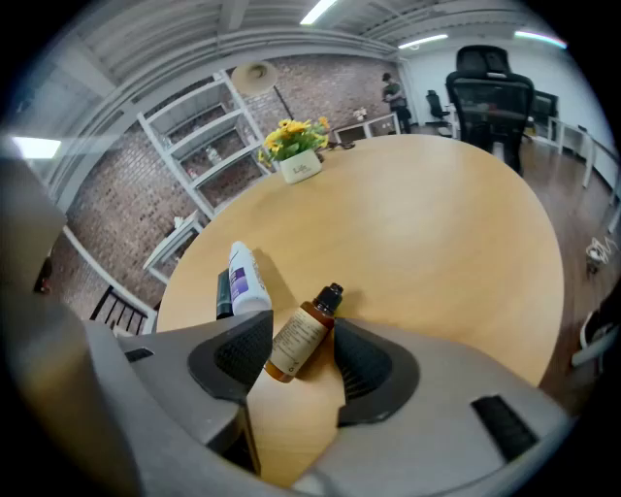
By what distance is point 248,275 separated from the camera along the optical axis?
0.498 ft

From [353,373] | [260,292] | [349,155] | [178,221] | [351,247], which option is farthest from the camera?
[178,221]

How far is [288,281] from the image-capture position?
17.1 centimetres

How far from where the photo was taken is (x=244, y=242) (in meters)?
0.304

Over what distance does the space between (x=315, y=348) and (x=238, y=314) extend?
0.080m

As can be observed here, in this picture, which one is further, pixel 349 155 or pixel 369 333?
pixel 349 155

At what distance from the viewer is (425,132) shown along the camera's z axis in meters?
2.684

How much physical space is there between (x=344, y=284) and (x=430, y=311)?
7.8 centimetres

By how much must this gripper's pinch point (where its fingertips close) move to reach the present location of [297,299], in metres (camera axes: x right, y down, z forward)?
(-0.003, 0.007, 0.042)

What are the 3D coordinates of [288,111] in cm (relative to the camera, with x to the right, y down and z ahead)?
(-8.0, -57.1, 50.6)

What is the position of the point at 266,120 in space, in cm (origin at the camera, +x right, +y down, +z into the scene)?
(-64.0, -191.6, 186.7)

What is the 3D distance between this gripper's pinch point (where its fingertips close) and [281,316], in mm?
45

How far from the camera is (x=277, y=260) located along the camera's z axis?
208 millimetres

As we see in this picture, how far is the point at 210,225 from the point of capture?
0.588 meters

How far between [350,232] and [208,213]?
5.579 feet

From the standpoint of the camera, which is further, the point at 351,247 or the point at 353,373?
the point at 351,247

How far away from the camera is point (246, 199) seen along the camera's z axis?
598 mm

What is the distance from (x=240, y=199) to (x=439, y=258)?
0.764 metres

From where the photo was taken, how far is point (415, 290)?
0.337 feet

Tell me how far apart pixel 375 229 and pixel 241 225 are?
346 millimetres

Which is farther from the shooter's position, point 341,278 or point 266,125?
point 266,125

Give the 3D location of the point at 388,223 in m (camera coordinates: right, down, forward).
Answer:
(0.102, -0.024, 0.169)

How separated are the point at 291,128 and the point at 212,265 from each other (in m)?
0.412

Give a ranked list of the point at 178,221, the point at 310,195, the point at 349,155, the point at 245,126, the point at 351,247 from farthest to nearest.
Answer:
the point at 245,126
the point at 178,221
the point at 349,155
the point at 310,195
the point at 351,247

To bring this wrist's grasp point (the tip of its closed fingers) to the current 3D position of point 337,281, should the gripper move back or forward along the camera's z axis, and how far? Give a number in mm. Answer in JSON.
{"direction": "forward", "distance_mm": 38}

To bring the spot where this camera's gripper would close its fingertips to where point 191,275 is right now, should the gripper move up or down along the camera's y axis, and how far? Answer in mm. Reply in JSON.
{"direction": "down", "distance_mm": 31}

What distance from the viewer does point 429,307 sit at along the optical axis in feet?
0.291
